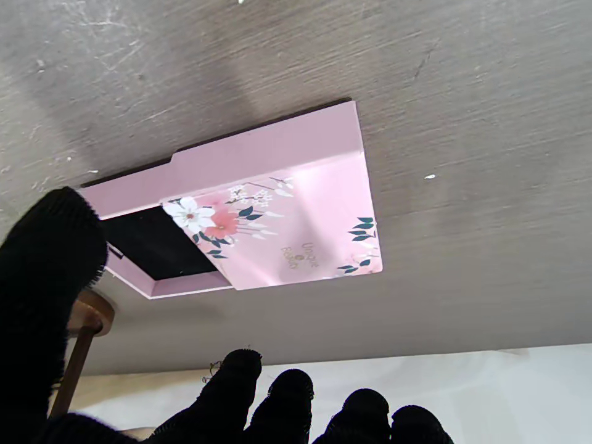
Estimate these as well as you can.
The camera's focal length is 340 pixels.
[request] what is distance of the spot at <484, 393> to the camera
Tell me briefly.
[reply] 14 inches.
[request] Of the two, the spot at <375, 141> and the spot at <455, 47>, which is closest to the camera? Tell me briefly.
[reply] Should be the spot at <455, 47>.
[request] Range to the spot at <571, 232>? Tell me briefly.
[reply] 8 inches.
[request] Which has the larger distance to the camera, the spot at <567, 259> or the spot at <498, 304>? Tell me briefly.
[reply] the spot at <498, 304>
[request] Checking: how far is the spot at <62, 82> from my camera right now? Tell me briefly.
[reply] Roughly 5 inches.
